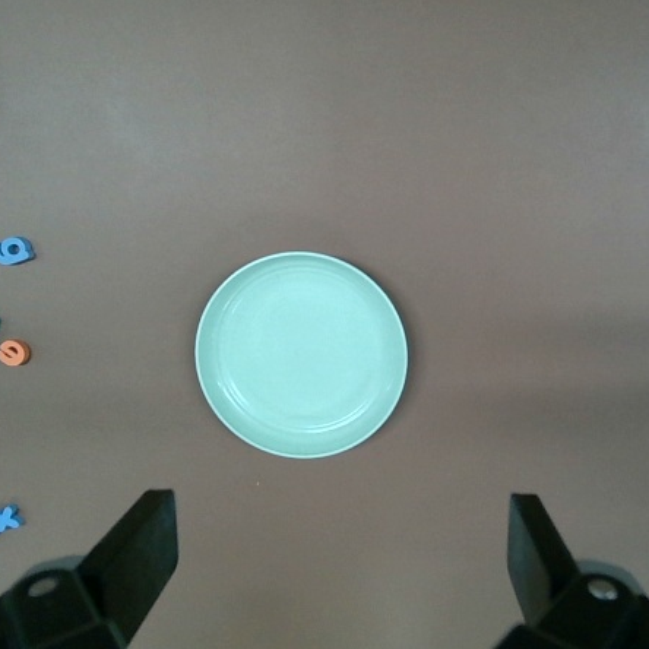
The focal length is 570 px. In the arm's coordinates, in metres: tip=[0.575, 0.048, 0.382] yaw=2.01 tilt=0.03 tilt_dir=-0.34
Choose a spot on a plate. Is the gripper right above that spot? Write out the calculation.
Plate: pixel (301, 342)
Where the gripper would land: (378, 310)
Error right in the image ≈ -0.074 m
Error up in the image ≈ -0.033 m
Image right, in the arm's axes = (cos(yaw), sin(yaw)) = (cos(2.01), sin(2.01)) = (-0.425, 0.905)
Image up, in the arm's axes = (-sin(yaw), cos(yaw)) = (-0.905, -0.425)
Move = error right × image right + error up × image up = -0.074 × (-0.425, 0.905) + (-0.033) × (-0.905, -0.425) = (0.061, -0.053) m
New position = tip + move = (0.575, 0.048) + (0.061, -0.053) = (0.636, -0.005) m
Length of the move = √(0.061² + (-0.053)²) = 0.081 m
Lined up (within 0.02 m)? 0.081 ≥ 0.02, so no
